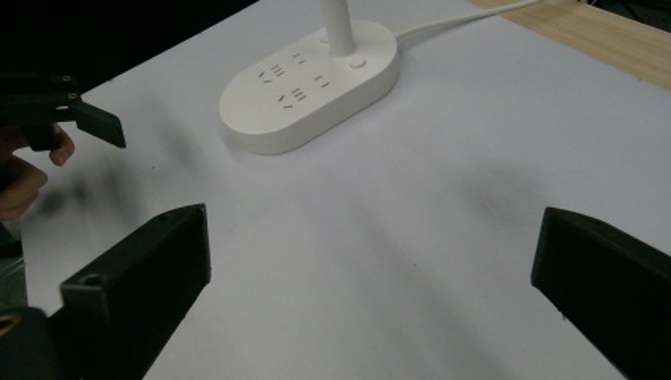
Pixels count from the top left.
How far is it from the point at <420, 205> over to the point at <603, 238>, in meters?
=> 0.183 m
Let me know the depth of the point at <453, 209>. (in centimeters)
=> 24.8 cm
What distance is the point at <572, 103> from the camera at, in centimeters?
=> 27.6 cm
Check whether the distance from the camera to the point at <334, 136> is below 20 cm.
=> No
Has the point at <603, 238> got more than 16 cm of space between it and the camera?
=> No
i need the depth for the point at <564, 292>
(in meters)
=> 0.083 m
